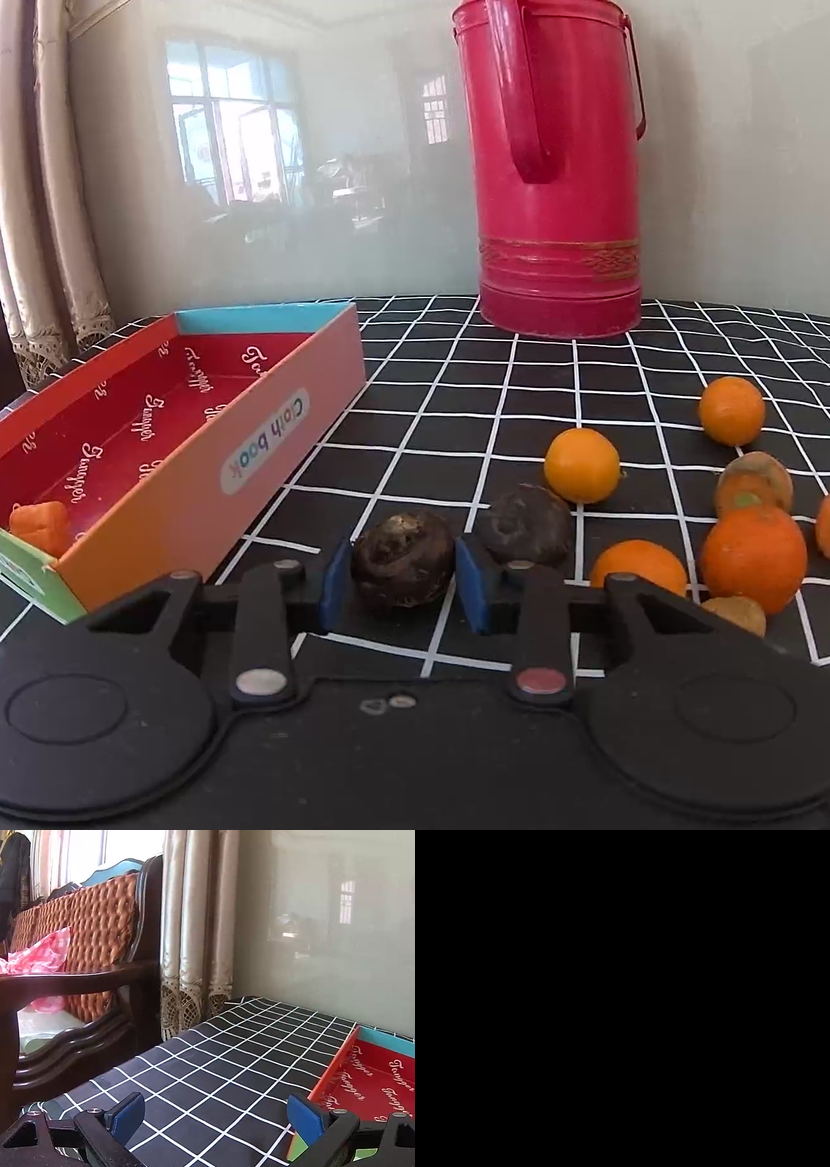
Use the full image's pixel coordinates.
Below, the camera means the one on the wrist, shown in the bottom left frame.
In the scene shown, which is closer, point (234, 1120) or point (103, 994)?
point (234, 1120)

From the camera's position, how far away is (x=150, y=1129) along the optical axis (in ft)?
0.75

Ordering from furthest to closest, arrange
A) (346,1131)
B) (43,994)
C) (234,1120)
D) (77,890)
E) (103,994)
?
1. (77,890)
2. (103,994)
3. (43,994)
4. (234,1120)
5. (346,1131)

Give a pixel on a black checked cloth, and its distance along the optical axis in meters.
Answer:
[217,1057], 0.372 meters

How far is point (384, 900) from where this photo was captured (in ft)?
1.55

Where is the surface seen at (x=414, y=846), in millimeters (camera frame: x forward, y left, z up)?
(394, -440, 354)

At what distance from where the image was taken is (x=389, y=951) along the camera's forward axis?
0.49m

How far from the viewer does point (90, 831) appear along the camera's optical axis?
4.028 feet

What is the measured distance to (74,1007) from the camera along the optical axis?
33.60 inches

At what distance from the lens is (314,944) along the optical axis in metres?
0.59

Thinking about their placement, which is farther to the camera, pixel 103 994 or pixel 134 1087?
pixel 103 994

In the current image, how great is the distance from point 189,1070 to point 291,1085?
0.417 feet

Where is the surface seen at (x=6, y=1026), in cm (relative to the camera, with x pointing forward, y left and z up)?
(43.9, 40.5, -4.3)

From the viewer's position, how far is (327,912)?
56.0cm

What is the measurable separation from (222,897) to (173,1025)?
336mm

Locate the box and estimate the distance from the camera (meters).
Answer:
(396, 1086), 0.292 meters

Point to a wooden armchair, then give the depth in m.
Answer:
[46,1005], 0.823 m

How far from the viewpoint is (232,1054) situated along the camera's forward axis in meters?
0.38

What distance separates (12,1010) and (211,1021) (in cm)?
39.6

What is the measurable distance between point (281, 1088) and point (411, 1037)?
40.2 cm
